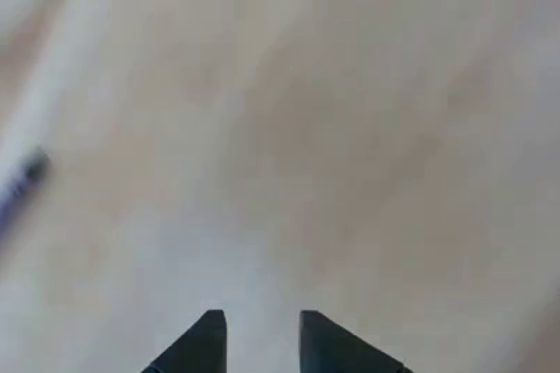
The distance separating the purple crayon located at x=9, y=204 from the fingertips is 16.4cm.
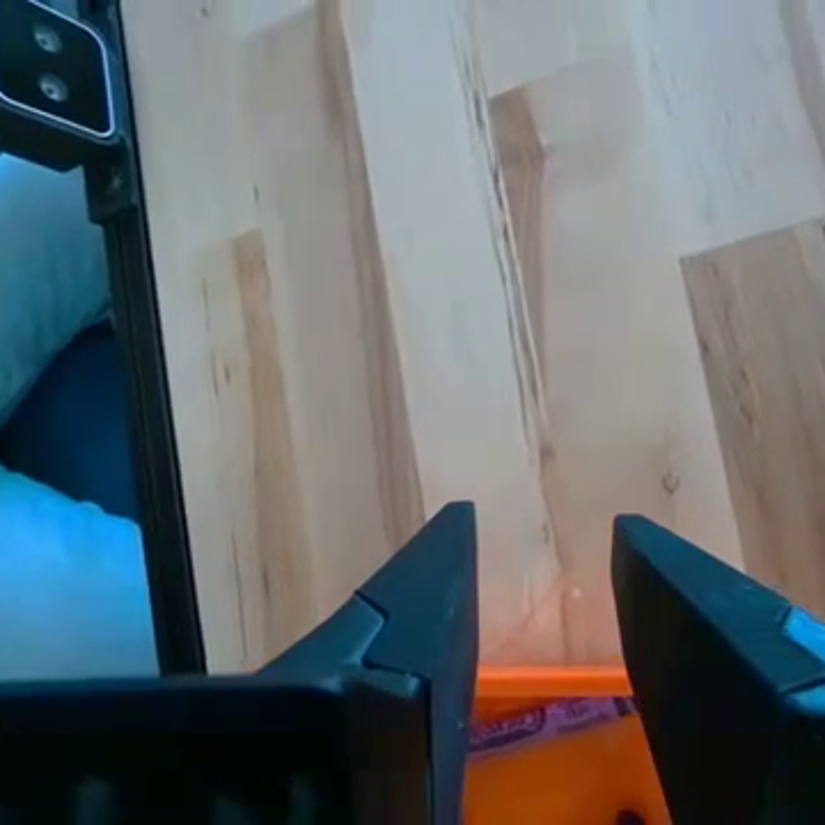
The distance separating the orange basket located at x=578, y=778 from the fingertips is 12.3cm.
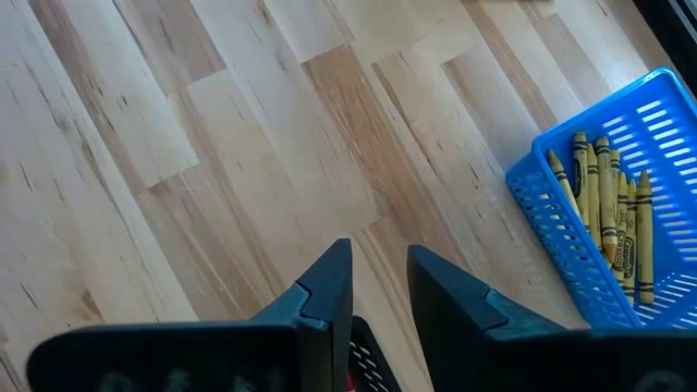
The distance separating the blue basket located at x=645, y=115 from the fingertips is 23.5cm.
